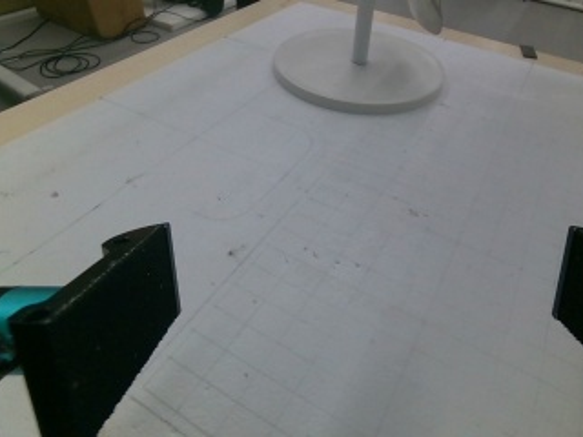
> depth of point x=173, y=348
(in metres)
0.235
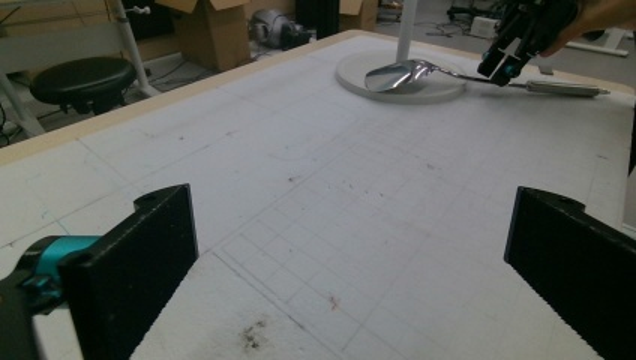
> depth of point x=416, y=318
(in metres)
0.211
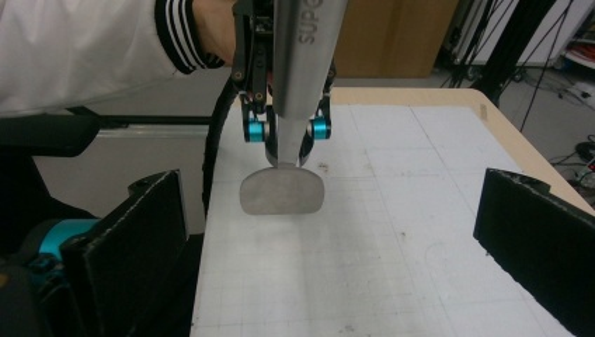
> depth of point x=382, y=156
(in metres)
0.513
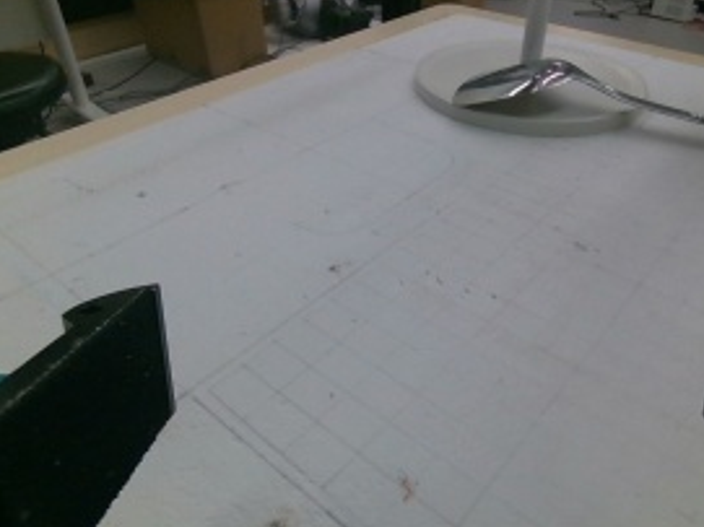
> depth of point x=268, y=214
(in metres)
0.365
